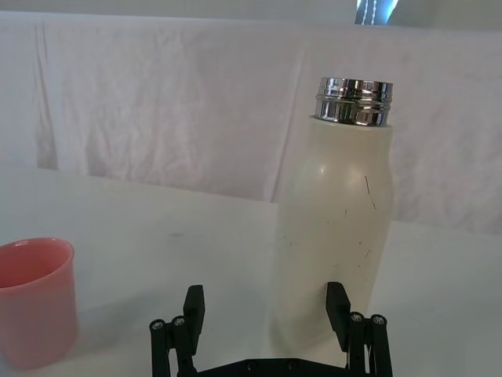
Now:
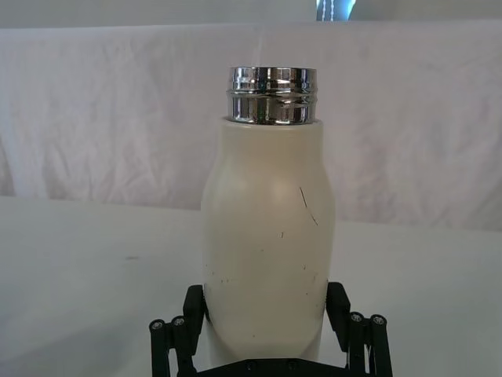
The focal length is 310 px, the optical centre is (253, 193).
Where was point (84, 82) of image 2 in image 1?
[133, 68]
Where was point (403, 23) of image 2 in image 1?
[445, 32]
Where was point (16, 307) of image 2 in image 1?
[83, 270]
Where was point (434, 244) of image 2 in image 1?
[456, 245]
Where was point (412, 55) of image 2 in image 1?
[451, 63]
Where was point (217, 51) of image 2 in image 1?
[263, 47]
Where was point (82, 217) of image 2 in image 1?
[126, 195]
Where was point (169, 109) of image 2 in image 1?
[212, 99]
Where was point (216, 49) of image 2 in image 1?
[261, 45]
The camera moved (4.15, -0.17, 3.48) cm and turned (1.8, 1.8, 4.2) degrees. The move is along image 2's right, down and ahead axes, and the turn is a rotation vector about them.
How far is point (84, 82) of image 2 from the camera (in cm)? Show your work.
In image 1: (133, 68)
Lens distortion: small
Corrected for the turn = (133, 68) rotated by (-1.8, -1.8, -4.2) degrees = (115, 87)
Disparity in x = 115 - 84 = 31 px
Pixels from centre = 115 - 253 = -138 px
Depth = (focal length * move right - pixels from centre * move ahead) / disparity = (310 * 4.15 - (-138) * 3.48) / 31 = (1286.5 - (-480.24)) / 31 = 1766.74 / 31 = 57.0 cm
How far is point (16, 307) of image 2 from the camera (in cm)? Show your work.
In image 1: (83, 270)
Lens distortion: small
Corrected for the turn = (83, 270) rotated by (-1.8, -1.8, -4.2) degrees = (75, 295)
Disparity in x = 75 - 16 = 59 px
Pixels from centre = 75 - 253 = -178 px
Depth = (focal length * move right - pixels from centre * move ahead) / disparity = (310 * 4.15 - (-178) * 3.48) / 59 = (1286.5 - (-619.44)) / 59 = 1905.94 / 59 = 32.3 cm
